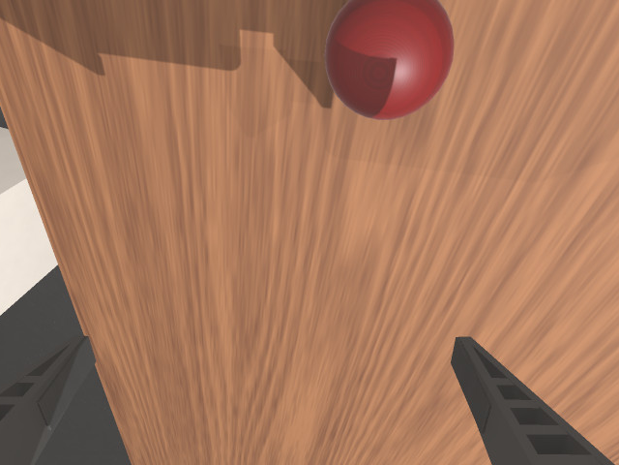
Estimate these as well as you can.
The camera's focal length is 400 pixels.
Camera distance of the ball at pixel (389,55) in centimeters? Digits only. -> 11.9
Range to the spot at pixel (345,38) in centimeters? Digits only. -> 12.4
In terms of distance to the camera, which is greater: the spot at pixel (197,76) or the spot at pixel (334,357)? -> spot at pixel (334,357)
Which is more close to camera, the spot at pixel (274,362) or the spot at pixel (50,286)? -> spot at pixel (274,362)
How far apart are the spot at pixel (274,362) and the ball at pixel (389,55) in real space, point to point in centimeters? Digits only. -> 24.6
